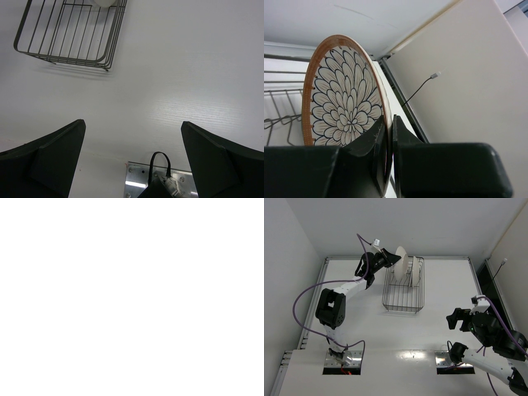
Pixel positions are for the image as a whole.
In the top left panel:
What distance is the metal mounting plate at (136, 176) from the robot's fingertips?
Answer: 27.2 cm.
